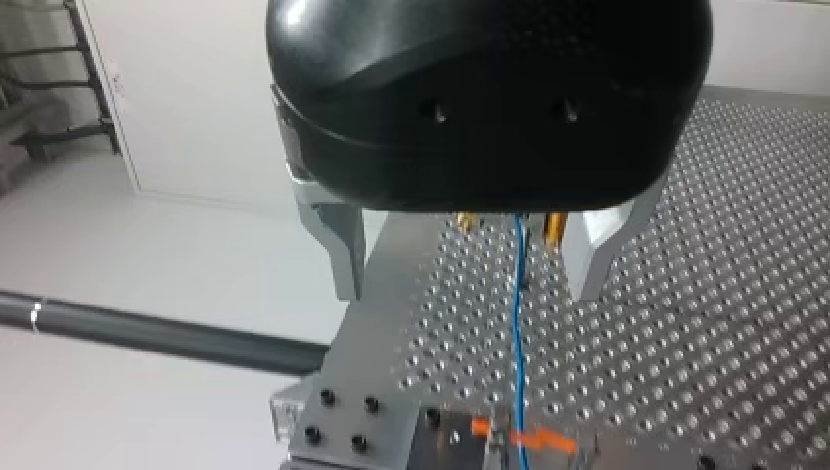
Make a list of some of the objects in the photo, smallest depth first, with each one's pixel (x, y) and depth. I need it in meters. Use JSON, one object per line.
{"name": "orange plastic clamp", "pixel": [543, 437], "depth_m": 0.382}
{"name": "black pipe", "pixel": [243, 349], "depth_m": 0.475}
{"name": "black pipe", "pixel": [85, 44], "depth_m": 1.780}
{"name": "black pipe", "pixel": [87, 130], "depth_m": 1.943}

